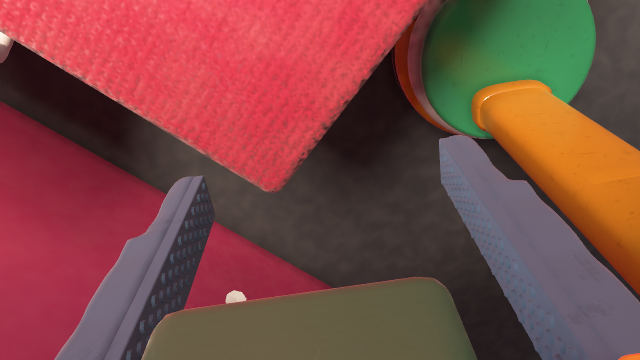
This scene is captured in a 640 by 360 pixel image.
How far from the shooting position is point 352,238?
1.401 m

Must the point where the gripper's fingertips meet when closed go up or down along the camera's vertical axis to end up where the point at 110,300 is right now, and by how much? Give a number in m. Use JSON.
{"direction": "down", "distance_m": 0.028}

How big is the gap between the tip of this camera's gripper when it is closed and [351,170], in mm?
1134

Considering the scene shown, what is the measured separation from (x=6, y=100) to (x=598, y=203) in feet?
4.211

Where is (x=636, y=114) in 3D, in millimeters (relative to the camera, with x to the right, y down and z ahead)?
(822, -170, 1249)

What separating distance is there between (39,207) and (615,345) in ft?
3.686

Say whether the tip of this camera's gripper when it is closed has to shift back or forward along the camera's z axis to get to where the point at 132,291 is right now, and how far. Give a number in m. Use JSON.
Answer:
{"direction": "back", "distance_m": 0.059}

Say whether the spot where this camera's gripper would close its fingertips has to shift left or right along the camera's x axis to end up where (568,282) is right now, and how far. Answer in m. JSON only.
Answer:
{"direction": "right", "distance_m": 0.045}

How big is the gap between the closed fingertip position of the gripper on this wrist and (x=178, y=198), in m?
0.049

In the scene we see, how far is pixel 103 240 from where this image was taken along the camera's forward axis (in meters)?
1.044

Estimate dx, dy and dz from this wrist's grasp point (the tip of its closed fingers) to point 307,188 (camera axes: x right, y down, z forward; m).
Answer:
(-0.036, 0.024, 1.152)

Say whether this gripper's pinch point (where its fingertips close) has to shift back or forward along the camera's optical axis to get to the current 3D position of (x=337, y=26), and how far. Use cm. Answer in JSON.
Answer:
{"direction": "forward", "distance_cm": 24.2}

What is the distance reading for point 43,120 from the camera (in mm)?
1211

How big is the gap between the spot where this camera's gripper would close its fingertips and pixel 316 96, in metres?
0.281

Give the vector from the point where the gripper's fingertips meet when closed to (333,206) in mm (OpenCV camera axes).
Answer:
(37, 75, 1181)

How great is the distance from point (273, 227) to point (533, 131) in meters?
0.788

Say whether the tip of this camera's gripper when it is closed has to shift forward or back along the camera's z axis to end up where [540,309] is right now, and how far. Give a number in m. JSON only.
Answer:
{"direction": "back", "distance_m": 0.076}

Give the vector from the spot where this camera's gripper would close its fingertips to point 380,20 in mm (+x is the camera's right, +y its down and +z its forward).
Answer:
(50, -135, 241)

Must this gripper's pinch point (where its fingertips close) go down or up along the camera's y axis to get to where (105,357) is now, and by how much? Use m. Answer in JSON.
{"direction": "down", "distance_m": 0.035}

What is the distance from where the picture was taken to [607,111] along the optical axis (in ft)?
4.078
